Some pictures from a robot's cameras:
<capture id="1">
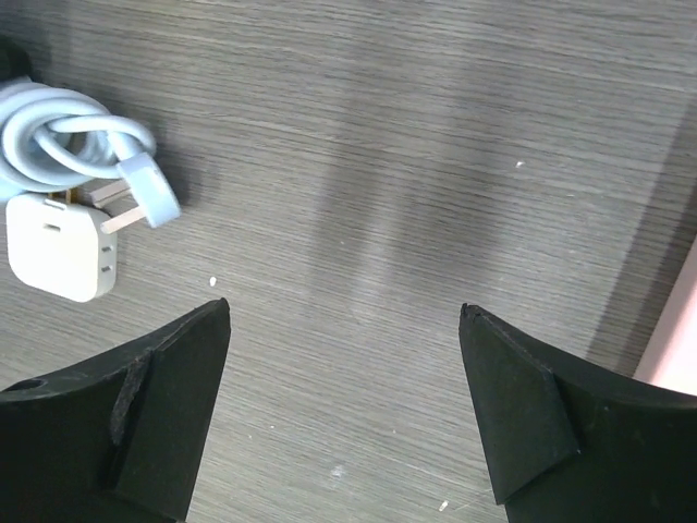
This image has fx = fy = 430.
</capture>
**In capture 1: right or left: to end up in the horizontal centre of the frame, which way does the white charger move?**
Right

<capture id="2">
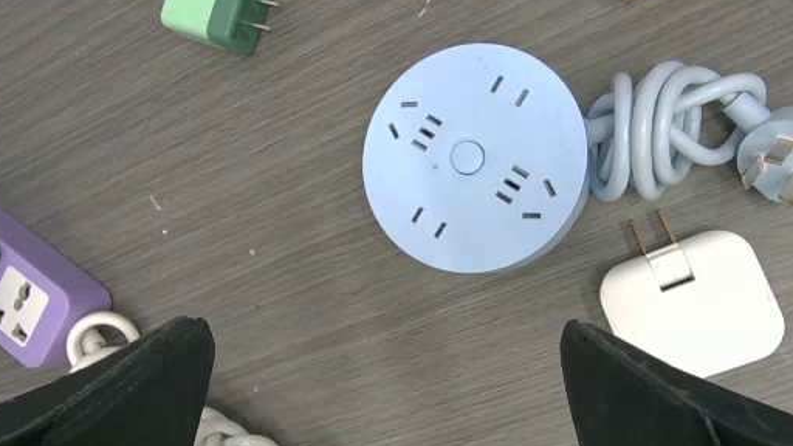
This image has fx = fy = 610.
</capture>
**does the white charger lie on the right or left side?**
Right

